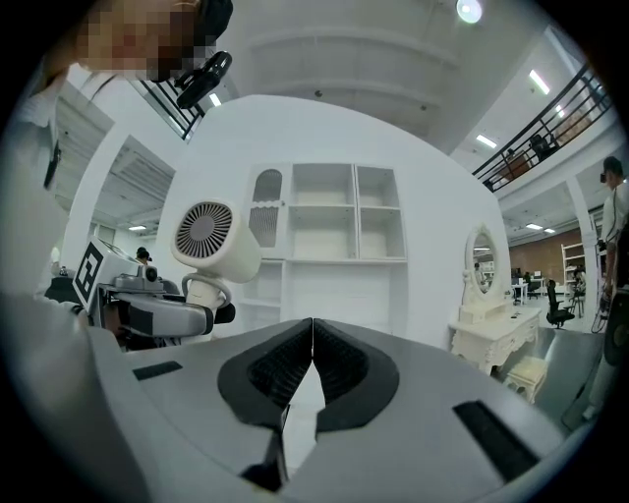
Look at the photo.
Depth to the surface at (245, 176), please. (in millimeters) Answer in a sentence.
The surface at (245, 176) sits 1197 millimeters from the camera.

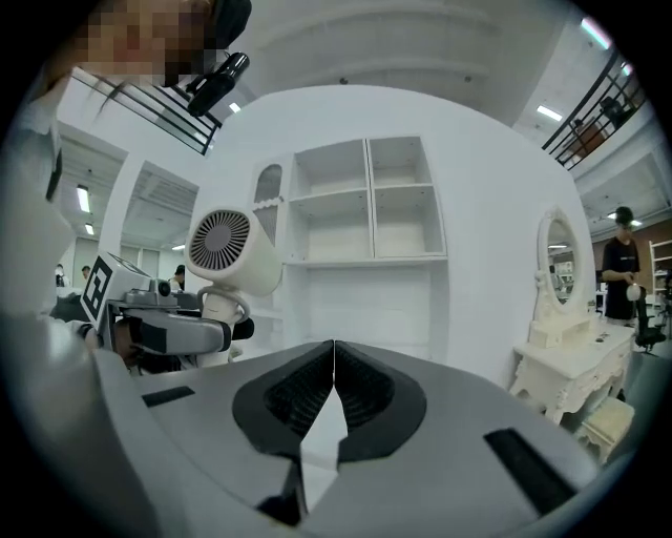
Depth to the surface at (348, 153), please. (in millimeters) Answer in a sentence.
The surface at (348, 153) sits 785 millimeters from the camera.

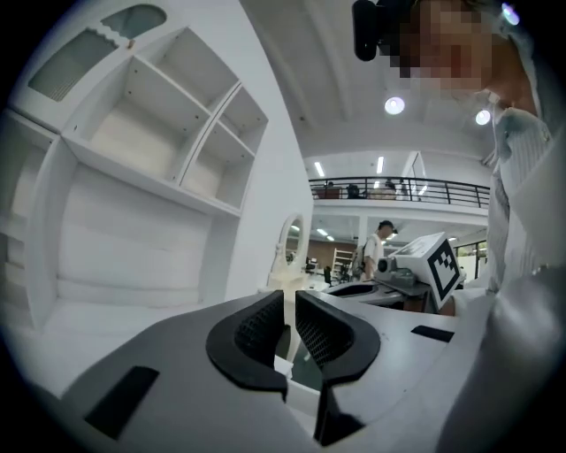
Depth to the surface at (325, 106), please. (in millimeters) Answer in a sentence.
The surface at (325, 106) sits 3378 millimeters from the camera.

